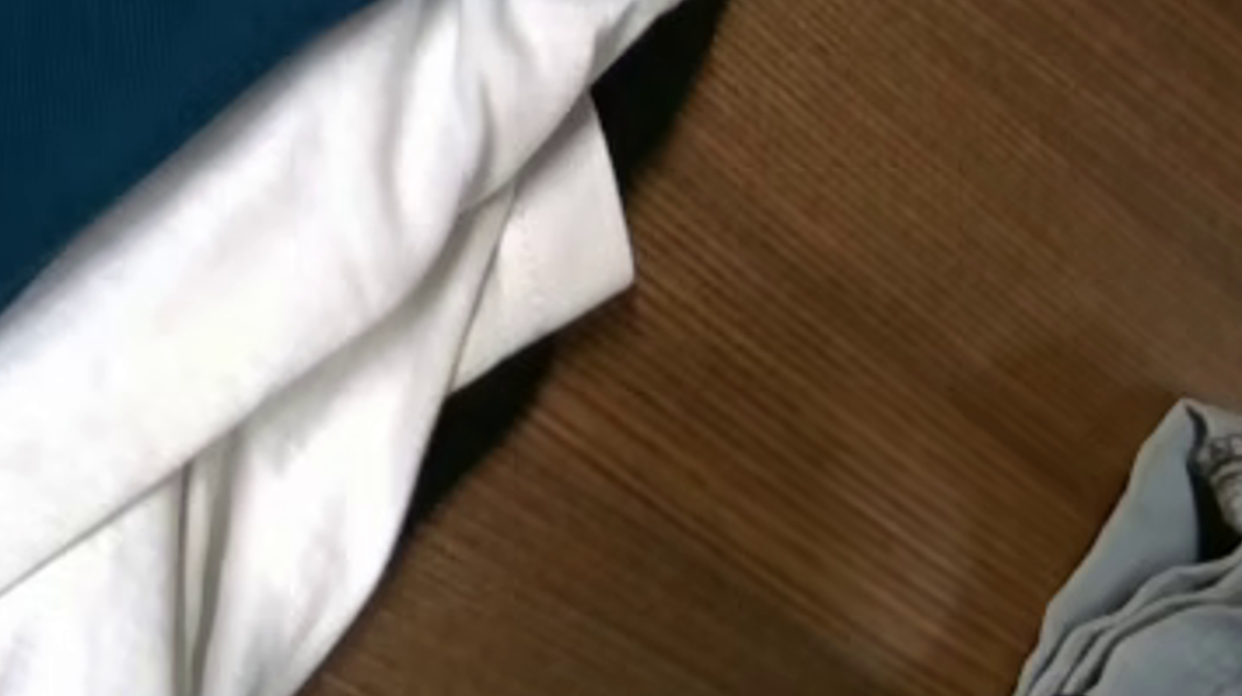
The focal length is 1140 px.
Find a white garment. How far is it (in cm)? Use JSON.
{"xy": [89, 543], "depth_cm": 16.6}
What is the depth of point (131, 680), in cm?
16.8
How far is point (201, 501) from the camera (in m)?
0.176
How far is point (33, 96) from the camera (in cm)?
15.4
